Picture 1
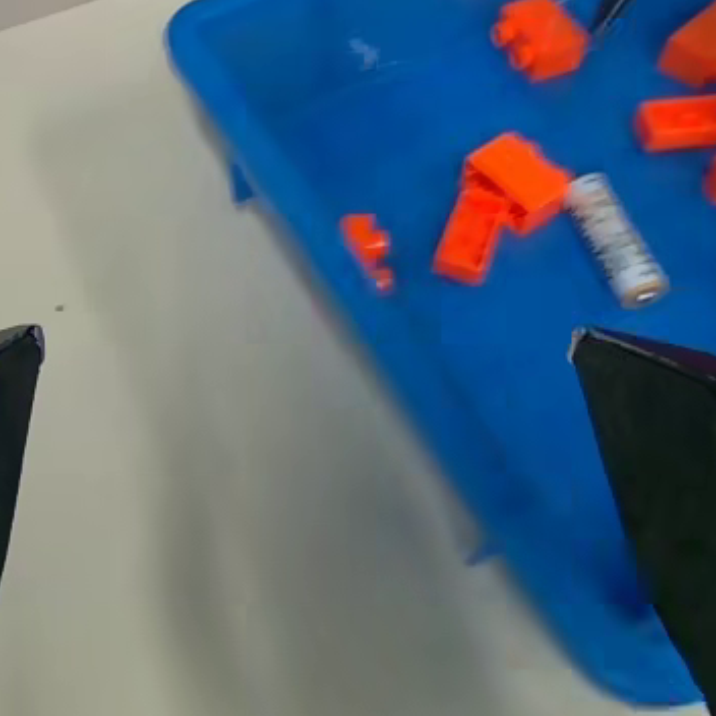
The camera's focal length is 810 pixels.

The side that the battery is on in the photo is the right.
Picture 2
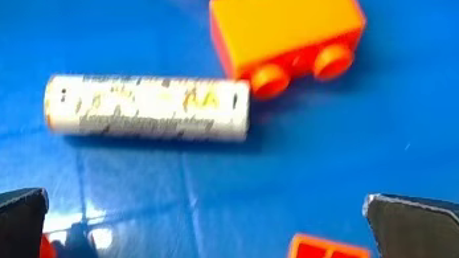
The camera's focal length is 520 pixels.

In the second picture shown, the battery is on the left.
